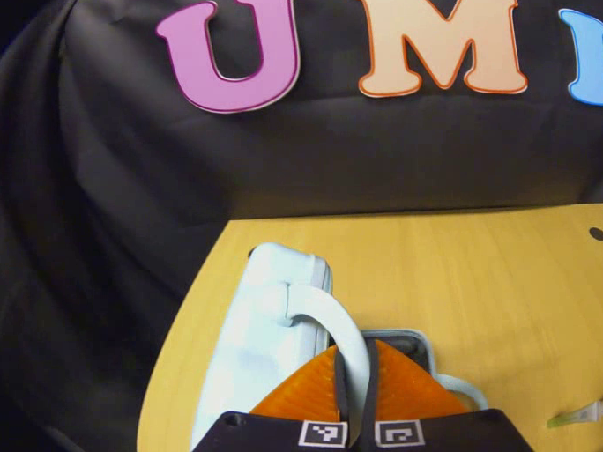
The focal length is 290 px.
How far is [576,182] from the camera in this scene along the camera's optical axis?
0.46 meters

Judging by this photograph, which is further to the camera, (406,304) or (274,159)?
(274,159)

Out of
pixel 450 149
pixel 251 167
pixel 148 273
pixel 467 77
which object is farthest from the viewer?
pixel 148 273

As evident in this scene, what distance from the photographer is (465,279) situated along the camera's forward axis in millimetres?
459

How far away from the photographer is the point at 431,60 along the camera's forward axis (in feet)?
1.25

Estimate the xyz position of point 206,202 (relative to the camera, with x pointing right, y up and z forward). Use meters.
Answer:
(-0.255, 0.070, 0.722)

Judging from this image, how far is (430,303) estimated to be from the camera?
0.44 m

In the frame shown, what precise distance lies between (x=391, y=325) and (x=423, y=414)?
0.39 meters

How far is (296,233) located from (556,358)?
624 millimetres

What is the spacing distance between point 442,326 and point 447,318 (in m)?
0.02

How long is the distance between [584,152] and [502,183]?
0.26 meters

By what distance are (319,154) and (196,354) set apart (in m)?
0.51

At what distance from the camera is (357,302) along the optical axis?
1.576 ft

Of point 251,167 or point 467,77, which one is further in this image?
point 251,167

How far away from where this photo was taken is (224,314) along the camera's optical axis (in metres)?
0.52

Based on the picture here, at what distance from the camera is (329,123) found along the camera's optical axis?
51.4 cm

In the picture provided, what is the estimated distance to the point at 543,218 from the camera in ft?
1.70

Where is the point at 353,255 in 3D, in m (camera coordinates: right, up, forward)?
(0.107, -0.070, 0.581)

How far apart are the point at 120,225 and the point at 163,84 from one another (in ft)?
1.64

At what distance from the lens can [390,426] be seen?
60mm

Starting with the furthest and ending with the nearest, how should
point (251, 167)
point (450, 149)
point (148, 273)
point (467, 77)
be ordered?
1. point (148, 273)
2. point (251, 167)
3. point (450, 149)
4. point (467, 77)

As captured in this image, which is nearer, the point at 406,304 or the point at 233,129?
the point at 406,304

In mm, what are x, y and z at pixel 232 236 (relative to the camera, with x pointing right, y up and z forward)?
(-182, -31, 723)
